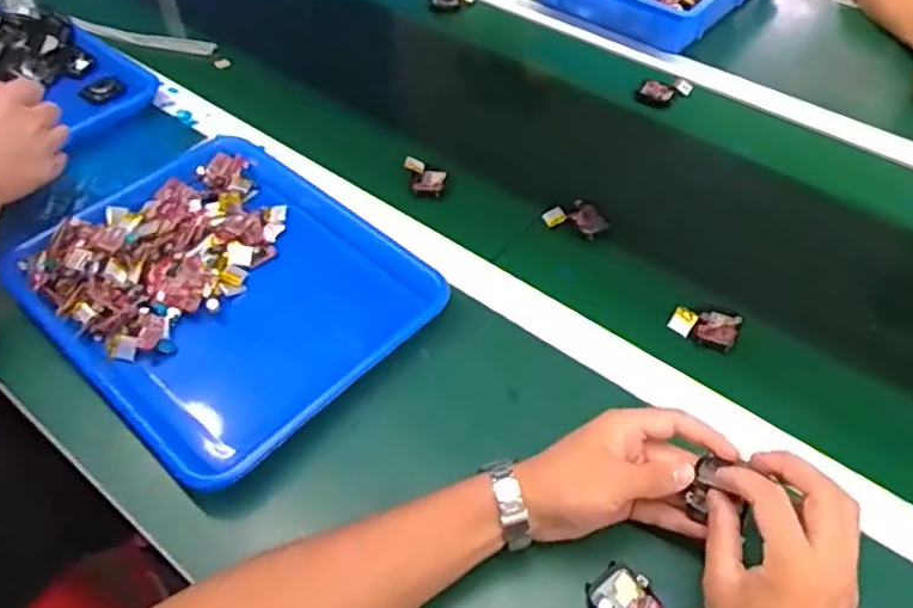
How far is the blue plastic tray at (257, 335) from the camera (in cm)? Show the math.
Opposite edges: (98, 395), (333, 199)
Physical size: about 27.4 cm
Apparent size = sqrt((333 - 98)^2 + (395 - 199)^2) = 306 px
Focal length: about 710 px
Distance from the camera = focal length * physical size / apparent size = 710 * 27.4 / 306 = 63.6 cm
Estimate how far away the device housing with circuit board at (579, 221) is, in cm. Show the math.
Opposite edges: (546, 209), (609, 227)
Physical size: about 6.4 cm
Apparent size = sqrt((609 - 546)^2 + (227 - 209)^2) = 66 px
Distance from the camera = focal length * physical size / apparent size = 710 * 6.4 / 66 = 68.8 cm
